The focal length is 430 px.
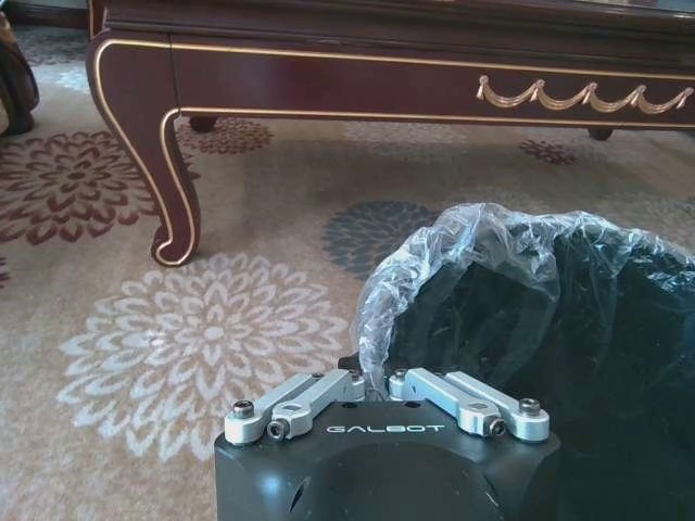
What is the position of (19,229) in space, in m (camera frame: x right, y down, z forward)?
(-0.700, -0.078, 0.898)

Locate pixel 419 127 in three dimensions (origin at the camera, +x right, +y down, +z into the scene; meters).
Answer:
(0.264, -0.526, 1.624)

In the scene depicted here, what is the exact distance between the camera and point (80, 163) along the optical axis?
1144mm

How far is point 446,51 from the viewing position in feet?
2.278

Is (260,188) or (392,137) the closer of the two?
(260,188)

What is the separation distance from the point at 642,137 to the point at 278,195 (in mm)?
1628

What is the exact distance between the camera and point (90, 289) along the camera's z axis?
2.571 feet

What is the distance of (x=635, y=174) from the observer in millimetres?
1477

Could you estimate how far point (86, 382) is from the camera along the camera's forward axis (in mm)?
632

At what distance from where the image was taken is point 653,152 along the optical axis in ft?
5.491

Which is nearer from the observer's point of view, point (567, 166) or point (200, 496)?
point (200, 496)

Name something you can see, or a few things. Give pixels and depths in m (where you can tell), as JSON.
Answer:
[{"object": "curved table leg", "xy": [163, 163], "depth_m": 0.726}, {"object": "bin", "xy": [542, 325]}]

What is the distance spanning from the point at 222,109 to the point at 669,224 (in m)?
1.238

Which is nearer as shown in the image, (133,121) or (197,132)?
(133,121)

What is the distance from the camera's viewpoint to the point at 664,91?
0.822 meters

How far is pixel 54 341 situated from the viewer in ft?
2.245

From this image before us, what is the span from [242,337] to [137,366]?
0.547 ft

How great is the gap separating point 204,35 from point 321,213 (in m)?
0.516
